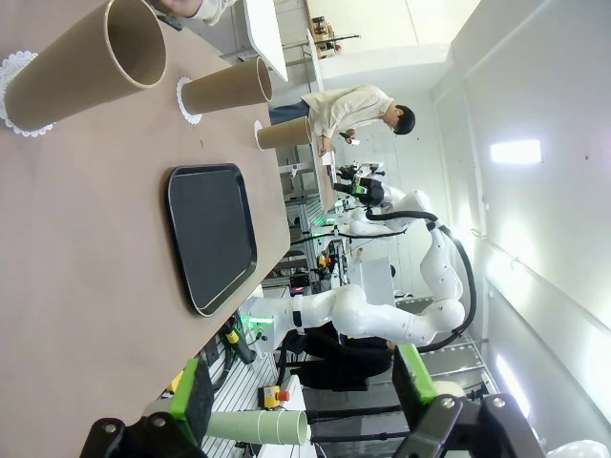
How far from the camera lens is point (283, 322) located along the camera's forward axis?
1.101 m

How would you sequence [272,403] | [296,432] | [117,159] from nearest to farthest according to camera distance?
[117,159] → [296,432] → [272,403]

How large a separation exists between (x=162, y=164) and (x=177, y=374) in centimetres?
32.8

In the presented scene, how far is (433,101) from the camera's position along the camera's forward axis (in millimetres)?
4920

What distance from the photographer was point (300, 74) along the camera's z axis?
3860mm

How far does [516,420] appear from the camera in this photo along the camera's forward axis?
74mm

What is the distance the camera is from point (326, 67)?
3.888m

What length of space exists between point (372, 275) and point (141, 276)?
2377 millimetres

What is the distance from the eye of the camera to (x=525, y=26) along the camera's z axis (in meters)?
2.119

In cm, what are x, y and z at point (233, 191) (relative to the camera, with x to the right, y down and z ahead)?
(-16.5, -9.7, 78.4)

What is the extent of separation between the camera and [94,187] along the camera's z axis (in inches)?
14.16

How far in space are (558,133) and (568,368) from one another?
6.267ft

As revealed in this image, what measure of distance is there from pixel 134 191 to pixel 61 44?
0.265 m

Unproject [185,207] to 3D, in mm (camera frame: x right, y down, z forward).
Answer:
(-204, -44, 568)

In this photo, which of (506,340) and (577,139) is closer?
(577,139)

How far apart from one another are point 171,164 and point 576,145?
2.635 metres

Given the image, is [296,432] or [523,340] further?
[523,340]

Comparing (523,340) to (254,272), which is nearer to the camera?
(254,272)

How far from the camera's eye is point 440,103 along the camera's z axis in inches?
183.88

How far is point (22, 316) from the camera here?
0.237 m

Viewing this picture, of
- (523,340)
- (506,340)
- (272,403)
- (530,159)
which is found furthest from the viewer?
(506,340)

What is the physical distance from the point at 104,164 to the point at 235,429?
0.631 meters

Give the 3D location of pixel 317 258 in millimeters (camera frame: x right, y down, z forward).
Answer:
(92, 181, 2556)
